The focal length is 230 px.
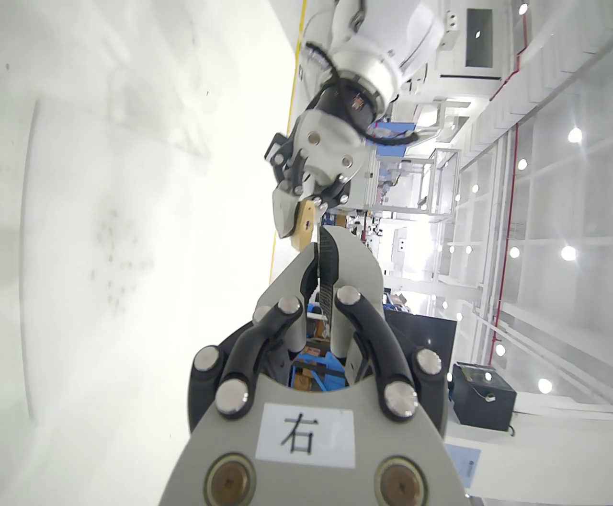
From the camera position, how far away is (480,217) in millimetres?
5623

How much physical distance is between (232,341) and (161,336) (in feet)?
1.071

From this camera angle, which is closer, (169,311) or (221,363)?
(221,363)

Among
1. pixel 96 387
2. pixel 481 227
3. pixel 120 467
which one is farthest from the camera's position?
pixel 481 227

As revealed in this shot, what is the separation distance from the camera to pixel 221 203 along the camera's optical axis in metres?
0.414

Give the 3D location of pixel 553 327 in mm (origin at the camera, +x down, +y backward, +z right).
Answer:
(1342, -3508, 4099)

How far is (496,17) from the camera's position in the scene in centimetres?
464.8

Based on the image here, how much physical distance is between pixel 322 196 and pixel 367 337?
0.528 feet

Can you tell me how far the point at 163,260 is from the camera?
0.312 metres

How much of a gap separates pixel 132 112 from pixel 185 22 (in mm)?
161

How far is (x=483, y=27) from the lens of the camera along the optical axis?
4809 millimetres

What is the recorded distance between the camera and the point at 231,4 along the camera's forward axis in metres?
0.352

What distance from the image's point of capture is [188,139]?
32.5 cm

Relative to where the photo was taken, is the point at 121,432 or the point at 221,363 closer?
the point at 221,363

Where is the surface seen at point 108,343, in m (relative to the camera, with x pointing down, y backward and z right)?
(0.114, -0.252, -0.237)

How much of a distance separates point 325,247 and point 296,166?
0.360ft

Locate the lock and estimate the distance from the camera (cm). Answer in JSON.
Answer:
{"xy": [304, 229], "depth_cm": 20.3}

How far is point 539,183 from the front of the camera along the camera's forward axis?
4040 mm
